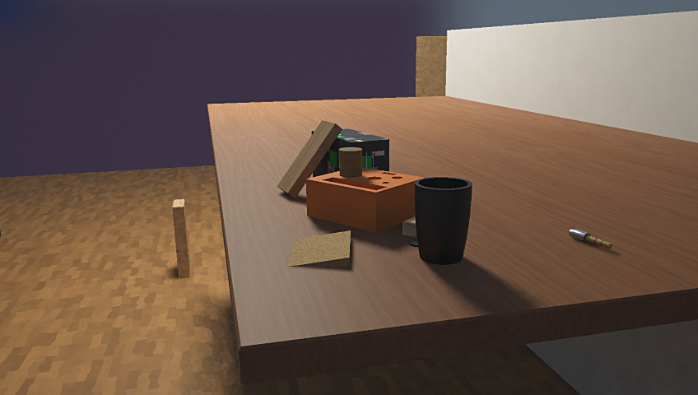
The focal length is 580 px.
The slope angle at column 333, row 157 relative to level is 90 deg.
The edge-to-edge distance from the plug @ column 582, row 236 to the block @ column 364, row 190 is 173 millimeters.
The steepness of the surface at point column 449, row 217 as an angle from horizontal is 87 deg.
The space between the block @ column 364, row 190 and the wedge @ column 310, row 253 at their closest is 33 millimeters.
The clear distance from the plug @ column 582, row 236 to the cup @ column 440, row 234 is 132 millimeters.
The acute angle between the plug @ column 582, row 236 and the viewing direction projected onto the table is 26 deg.
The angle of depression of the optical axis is 14 deg.
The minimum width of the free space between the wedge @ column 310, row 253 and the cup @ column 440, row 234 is 67 millimeters.
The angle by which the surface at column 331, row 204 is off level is 90 deg.
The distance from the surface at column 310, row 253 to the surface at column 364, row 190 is 110 millimeters.
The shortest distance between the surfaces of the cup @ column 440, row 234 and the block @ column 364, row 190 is 75 millimeters.
